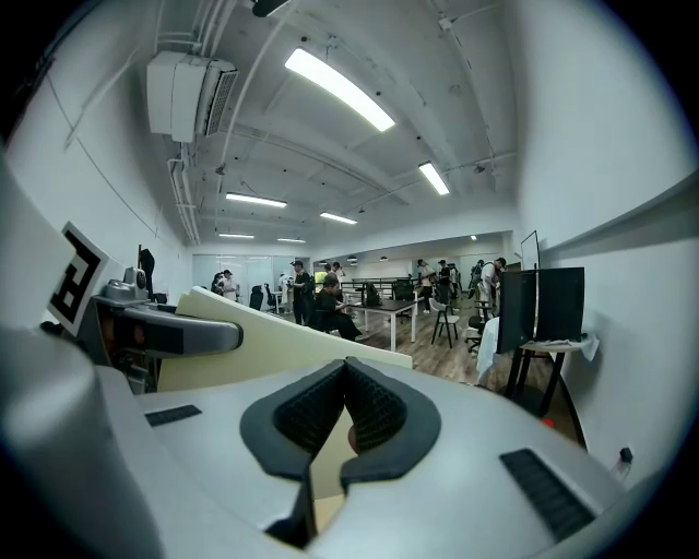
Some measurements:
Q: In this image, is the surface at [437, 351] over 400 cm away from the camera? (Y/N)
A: N
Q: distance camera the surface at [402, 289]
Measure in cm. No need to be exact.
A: 391 cm
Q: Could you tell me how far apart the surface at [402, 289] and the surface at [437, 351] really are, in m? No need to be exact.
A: 1.83 m
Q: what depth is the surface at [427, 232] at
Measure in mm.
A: 4264 mm
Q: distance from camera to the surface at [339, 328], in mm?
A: 2581 mm
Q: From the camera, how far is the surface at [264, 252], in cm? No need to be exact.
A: 542 cm
